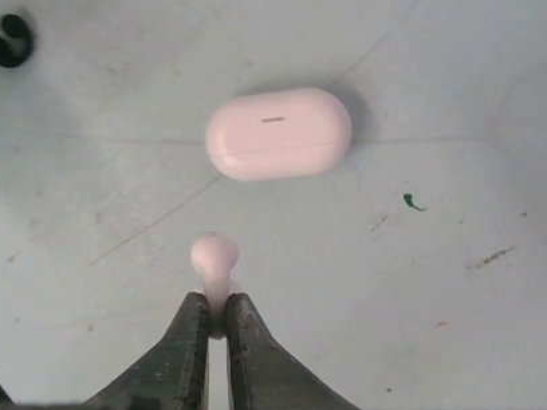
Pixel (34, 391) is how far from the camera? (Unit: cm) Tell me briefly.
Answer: Looks like 32.2 cm.
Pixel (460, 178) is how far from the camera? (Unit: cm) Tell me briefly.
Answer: Looks like 28.3 cm.
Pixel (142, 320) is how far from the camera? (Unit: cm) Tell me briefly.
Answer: Looks like 30.9 cm.
